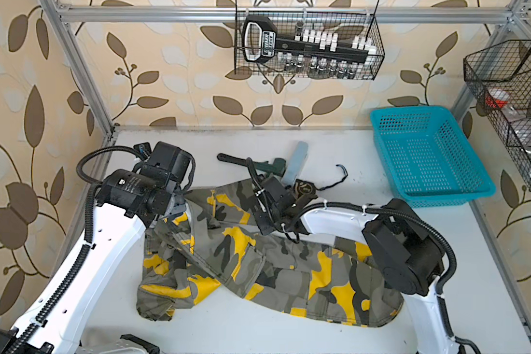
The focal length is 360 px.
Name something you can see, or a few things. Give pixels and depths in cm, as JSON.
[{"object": "black socket set holder", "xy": [262, 39], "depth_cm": 85.9}, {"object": "red capped item", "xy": [498, 98], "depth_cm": 82.1}, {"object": "clear plastic bag", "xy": [529, 134], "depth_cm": 81.4}]
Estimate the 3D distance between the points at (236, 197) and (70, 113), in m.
0.551
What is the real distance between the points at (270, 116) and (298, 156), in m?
0.212
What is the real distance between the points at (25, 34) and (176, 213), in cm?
59.4
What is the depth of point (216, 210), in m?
1.010
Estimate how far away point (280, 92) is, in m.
1.152
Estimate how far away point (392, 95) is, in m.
1.163
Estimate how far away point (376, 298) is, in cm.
81.3
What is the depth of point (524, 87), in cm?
87.3
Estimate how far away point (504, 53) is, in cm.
94.9
